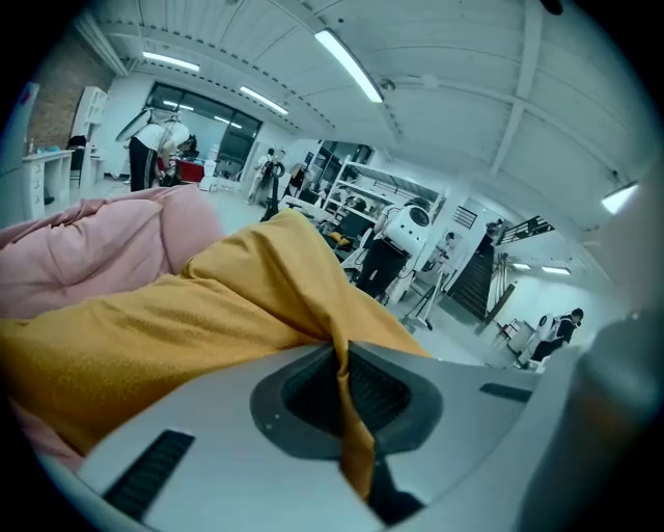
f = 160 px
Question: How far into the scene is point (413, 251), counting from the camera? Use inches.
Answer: ~41.0 in

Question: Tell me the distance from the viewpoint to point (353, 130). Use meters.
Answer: ~3.097 m

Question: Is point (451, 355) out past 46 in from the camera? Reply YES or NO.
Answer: YES

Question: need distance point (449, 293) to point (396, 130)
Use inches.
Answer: ~163.1 in

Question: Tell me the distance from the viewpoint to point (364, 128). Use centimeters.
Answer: ~282.4 cm

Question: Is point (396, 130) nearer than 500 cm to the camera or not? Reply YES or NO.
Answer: YES

